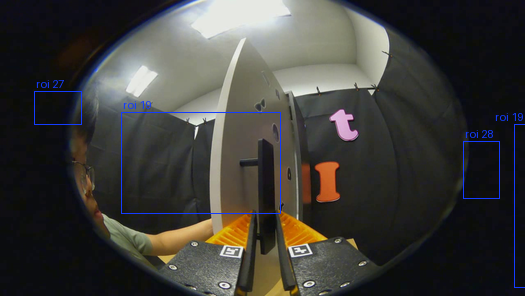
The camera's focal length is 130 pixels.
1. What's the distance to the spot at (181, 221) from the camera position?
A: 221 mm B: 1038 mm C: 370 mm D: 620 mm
C
